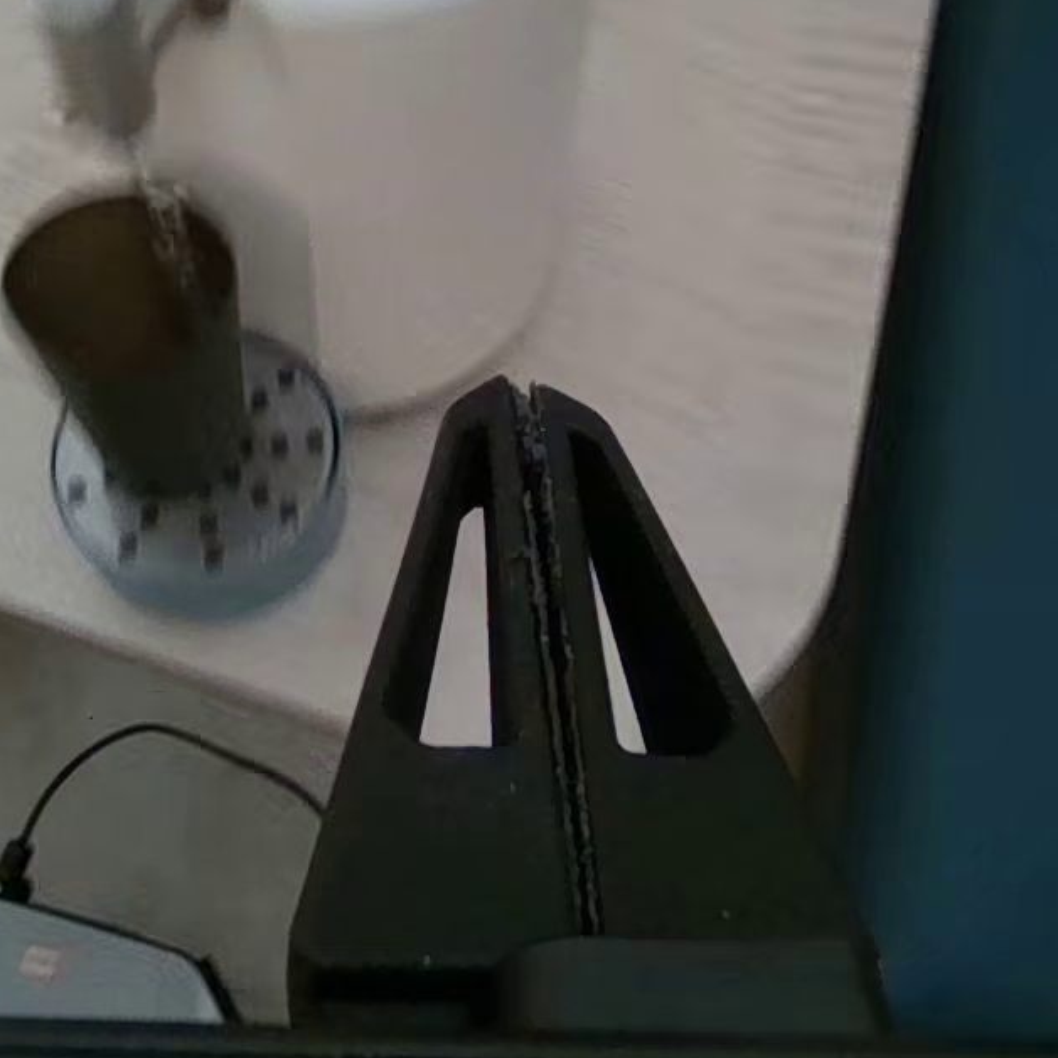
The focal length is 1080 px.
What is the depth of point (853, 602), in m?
0.87
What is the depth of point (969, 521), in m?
0.83
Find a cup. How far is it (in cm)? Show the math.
Pixel: (144, 337)
Edges: (72, 206), (228, 452)
Size in the image = √((228 − 72)² + (452 − 206)²) = 291 px
Real size ≈ 10.8 cm
Distance = focal length × real size ÷ size in the image = 1080 × 10.8 ÷ 291 = 40.1 cm
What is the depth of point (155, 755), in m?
1.17
